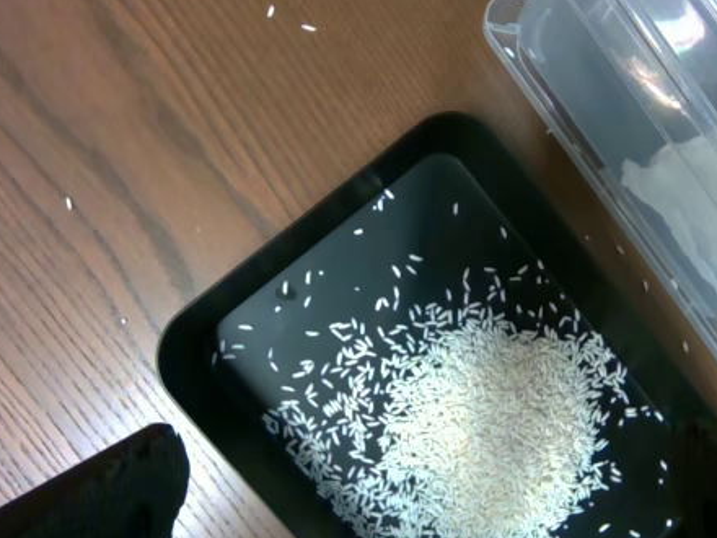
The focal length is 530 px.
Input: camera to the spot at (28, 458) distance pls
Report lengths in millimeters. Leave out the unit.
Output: 279
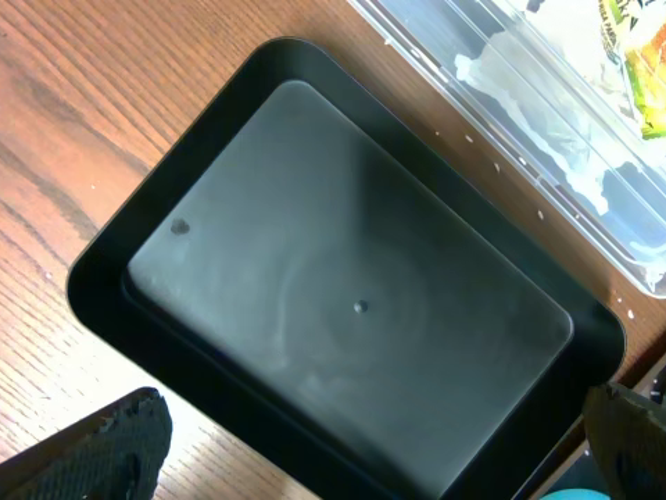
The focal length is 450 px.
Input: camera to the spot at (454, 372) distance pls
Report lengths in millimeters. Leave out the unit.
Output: 287
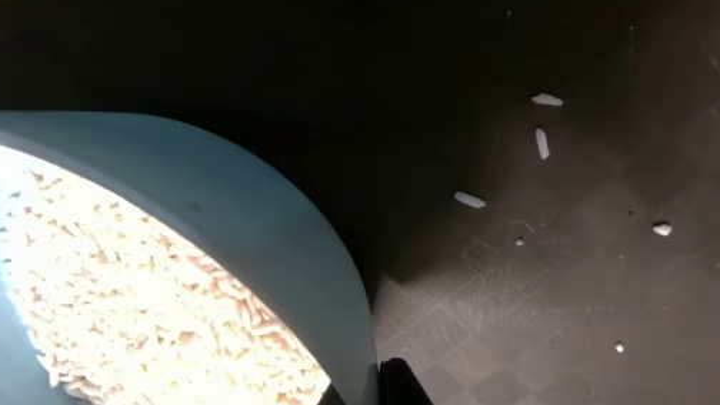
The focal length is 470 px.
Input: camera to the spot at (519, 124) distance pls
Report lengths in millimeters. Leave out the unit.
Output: 94
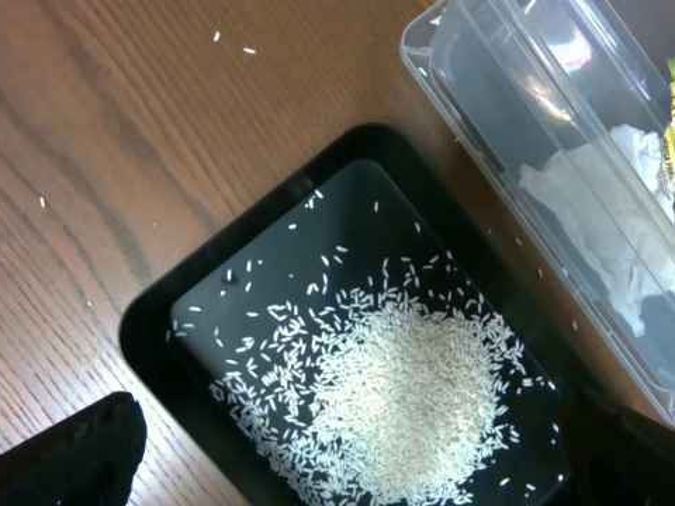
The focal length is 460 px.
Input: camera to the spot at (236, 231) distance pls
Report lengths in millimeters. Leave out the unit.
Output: 263
